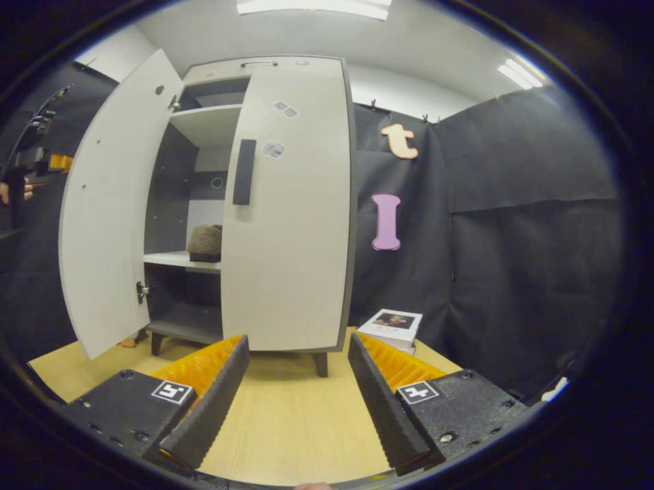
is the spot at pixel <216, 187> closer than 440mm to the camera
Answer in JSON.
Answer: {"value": false}
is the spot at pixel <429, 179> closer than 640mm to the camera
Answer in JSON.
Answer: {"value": false}
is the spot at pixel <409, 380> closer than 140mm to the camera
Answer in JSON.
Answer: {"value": true}
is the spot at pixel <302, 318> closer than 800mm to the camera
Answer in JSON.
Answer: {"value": true}
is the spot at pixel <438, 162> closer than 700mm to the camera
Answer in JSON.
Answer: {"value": false}
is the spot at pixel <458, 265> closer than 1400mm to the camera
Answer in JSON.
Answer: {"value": true}
